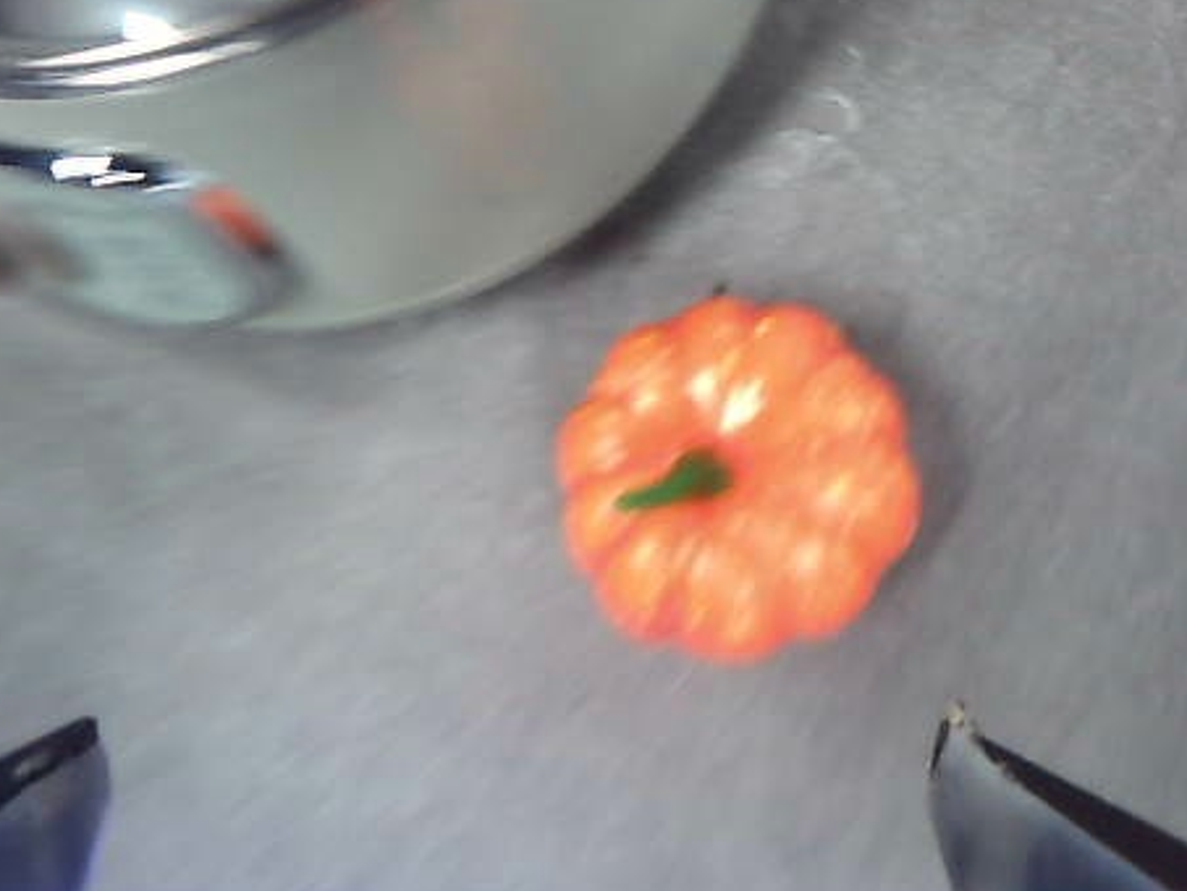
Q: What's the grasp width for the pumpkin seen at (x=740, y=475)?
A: Just about 8.0 centimeters.
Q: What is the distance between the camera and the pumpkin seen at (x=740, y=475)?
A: The camera is 25.6 centimeters from the pumpkin seen at (x=740, y=475).
